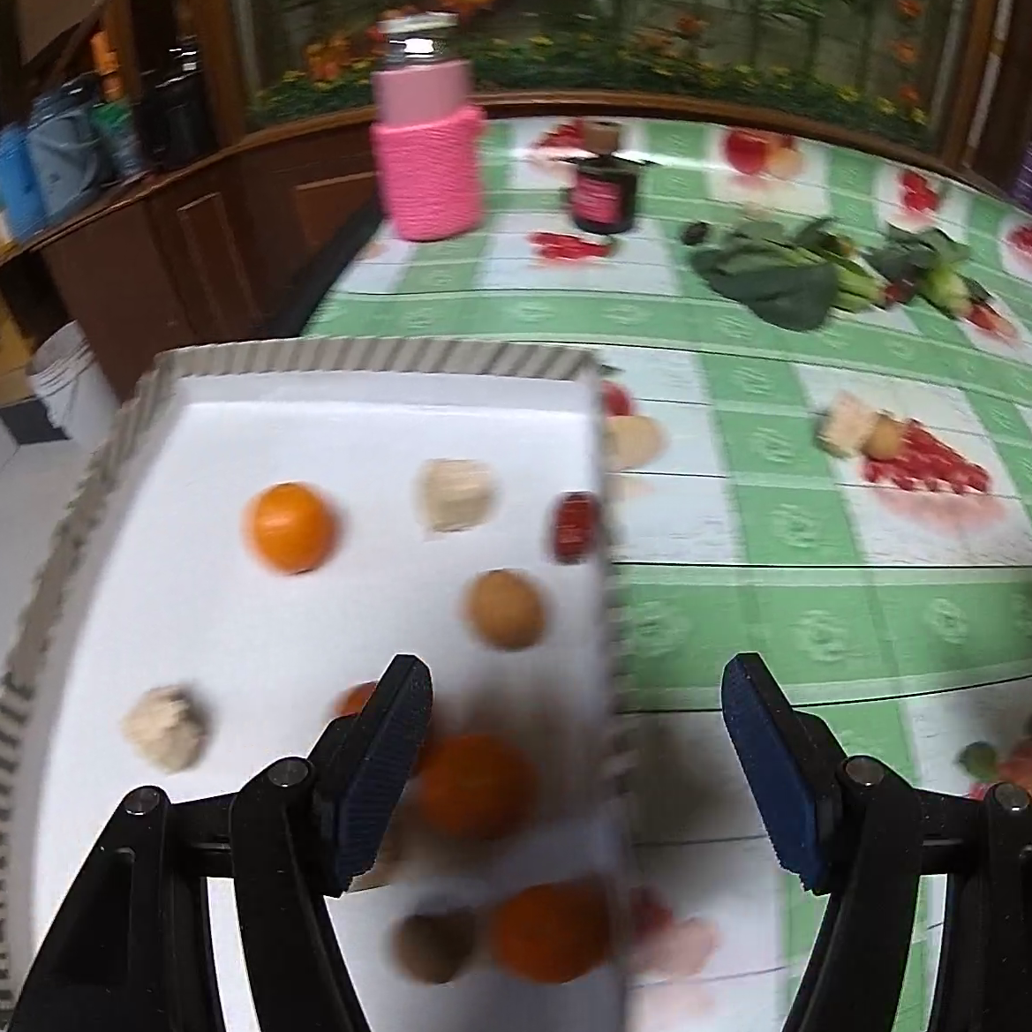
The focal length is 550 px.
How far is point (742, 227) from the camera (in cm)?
35.2
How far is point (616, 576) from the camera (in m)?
0.165
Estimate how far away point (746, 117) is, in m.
0.902
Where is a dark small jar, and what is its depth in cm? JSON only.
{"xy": [604, 192], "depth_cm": 35.8}
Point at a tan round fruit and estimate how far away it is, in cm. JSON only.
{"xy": [506, 613], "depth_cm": 16.9}
